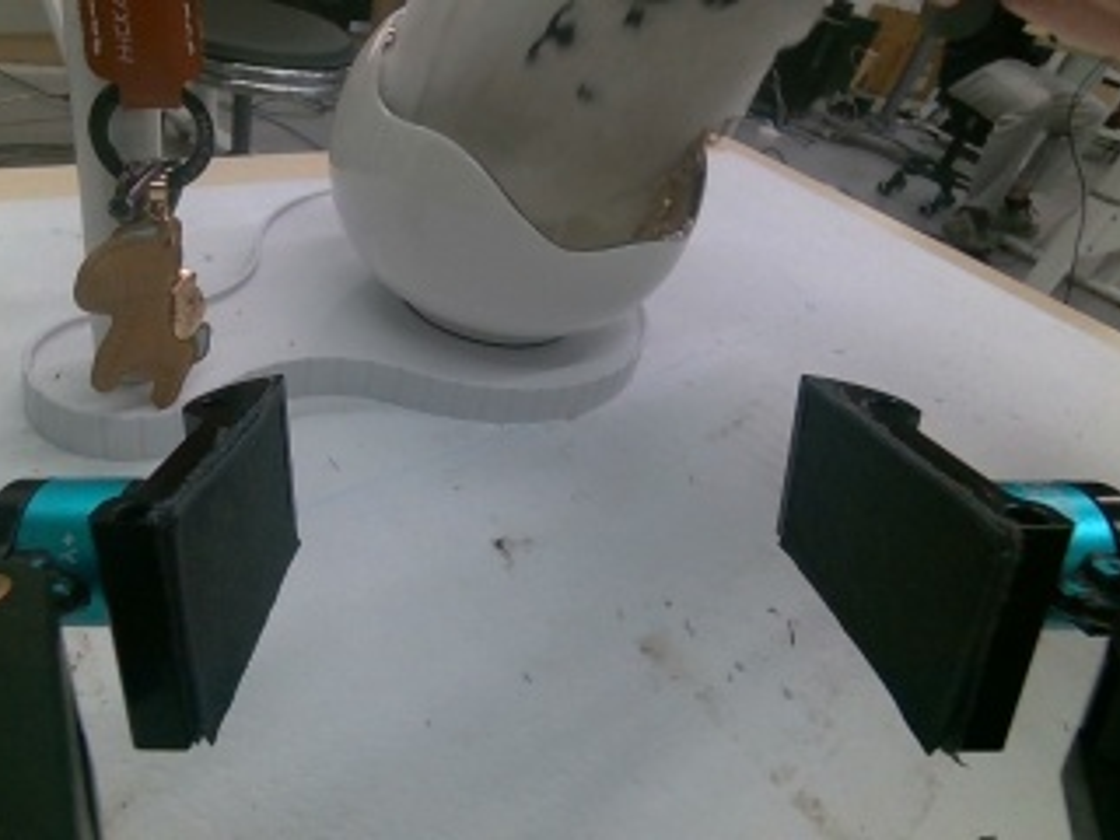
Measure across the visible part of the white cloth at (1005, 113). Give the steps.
Actual span ≈ 46.4 cm
Endpoints: (973, 70), (1045, 165)
Span in the image = √((1045 - 973)² + (165 - 70)²) = 119 px
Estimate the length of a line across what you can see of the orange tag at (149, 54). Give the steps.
Actual span ≈ 2.4 cm
Endpoints: (89, 54), (201, 54)
Span in the image = 201 - 89 = 112 px
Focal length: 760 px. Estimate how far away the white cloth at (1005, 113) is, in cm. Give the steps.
Depth = focal length · actual span / span in the image = 760 · 46.4 / 119 = 296.3 cm
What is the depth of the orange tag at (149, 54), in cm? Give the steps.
Depth = focal length · actual span / span in the image = 760 · 2.4 / 112 = 16.3 cm
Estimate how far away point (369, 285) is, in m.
0.307
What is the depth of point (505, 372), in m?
0.277
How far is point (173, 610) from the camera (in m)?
0.072
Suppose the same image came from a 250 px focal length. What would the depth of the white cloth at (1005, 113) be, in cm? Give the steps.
Depth = focal length · actual span / span in the image = 250 · 46.4 / 119 = 97.5 cm
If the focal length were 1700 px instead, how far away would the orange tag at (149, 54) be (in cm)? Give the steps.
Depth = focal length · actual span / span in the image = 1700 · 2.4 / 112 = 36.4 cm
